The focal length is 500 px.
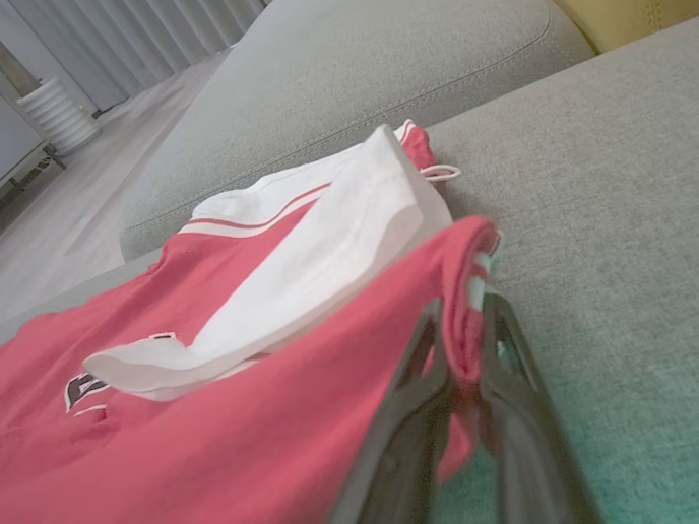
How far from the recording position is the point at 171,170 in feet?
1.99

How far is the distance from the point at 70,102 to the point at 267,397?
3.63m

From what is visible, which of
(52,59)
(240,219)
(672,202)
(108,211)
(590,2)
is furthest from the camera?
(52,59)

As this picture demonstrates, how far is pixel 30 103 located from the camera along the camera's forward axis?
3129mm

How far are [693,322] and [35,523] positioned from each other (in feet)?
0.61

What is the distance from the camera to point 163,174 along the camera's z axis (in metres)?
0.61

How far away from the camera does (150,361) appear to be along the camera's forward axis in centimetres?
18.0

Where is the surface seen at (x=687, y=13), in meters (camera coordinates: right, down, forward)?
(0.263, -0.198, 0.349)

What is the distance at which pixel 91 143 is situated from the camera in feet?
10.57

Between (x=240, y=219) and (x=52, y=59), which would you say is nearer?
(x=240, y=219)

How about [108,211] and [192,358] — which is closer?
[192,358]

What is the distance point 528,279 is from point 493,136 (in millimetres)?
114

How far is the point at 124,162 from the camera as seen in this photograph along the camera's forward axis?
96.18 inches

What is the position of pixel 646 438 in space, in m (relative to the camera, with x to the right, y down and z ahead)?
(0.067, 0.041, 0.103)

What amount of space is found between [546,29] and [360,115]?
7.74 inches

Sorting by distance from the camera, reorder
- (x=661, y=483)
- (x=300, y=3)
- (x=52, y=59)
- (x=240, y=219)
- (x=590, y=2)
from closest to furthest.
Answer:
(x=661, y=483) → (x=240, y=219) → (x=590, y=2) → (x=300, y=3) → (x=52, y=59)

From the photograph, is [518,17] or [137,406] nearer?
[137,406]

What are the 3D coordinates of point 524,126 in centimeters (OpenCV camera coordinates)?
(8.6, -6.8, 23.8)

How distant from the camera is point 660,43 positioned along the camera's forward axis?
0.797 feet

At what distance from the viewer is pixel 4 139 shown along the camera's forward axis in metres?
2.79

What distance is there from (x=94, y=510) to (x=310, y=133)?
42.5 cm

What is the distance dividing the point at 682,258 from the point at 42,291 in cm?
185.9

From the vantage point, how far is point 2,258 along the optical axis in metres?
2.25
